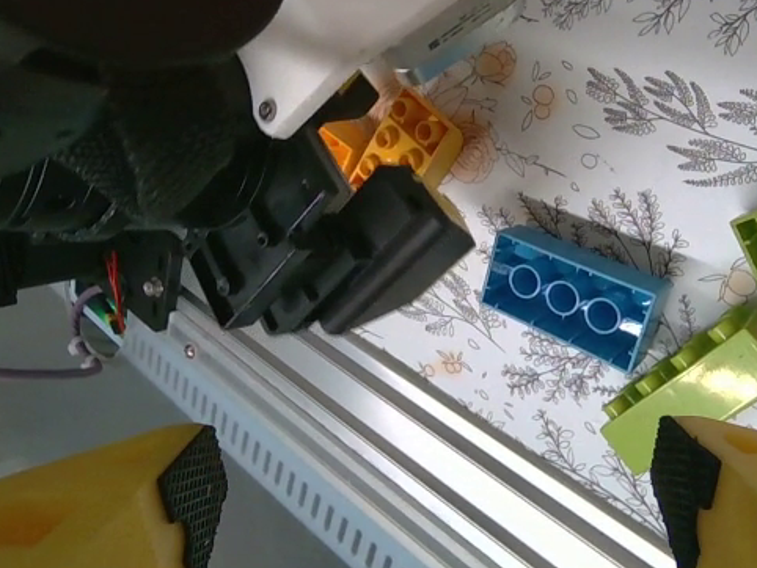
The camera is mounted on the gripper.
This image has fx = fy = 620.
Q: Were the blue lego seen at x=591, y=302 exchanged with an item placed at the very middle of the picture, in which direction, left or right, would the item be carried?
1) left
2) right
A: 2)
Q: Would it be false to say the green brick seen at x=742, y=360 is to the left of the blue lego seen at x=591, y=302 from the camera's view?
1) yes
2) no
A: 1)
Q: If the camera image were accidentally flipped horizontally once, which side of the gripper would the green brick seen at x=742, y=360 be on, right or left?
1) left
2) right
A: 1)
